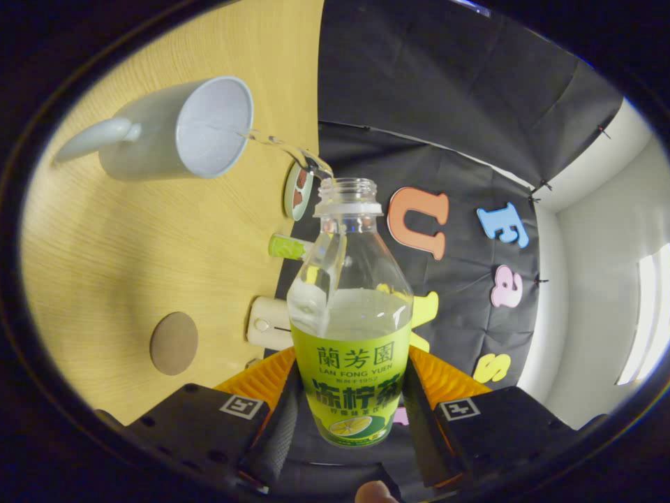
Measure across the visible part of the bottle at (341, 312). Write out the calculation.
Actual size ≈ 5.5 cm
Edges: (289, 312), (412, 312)
Size in the image = 412 − 289 = 123 px
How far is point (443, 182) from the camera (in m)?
0.90
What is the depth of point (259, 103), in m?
0.27
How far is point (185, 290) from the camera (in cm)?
22.0
